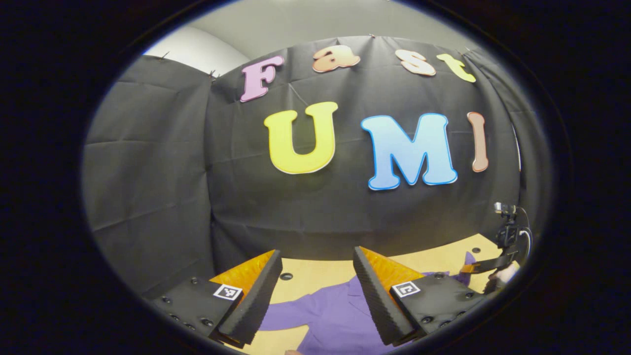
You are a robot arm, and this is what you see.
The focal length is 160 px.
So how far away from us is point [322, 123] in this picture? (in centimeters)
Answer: That's 66.4 cm.
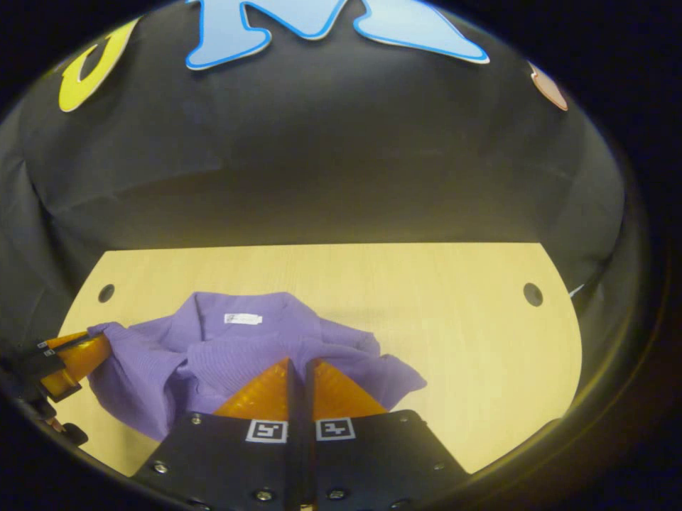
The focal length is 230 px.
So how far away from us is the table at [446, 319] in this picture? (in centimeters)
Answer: That's 30.8 cm.
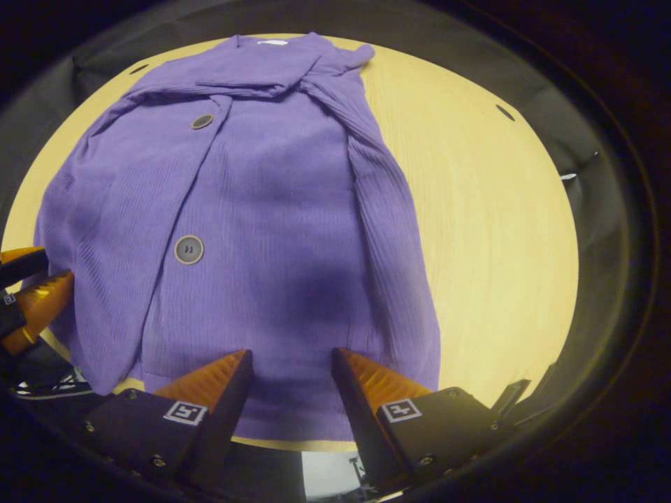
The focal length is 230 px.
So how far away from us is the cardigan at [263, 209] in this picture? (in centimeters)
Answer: That's 13.5 cm.
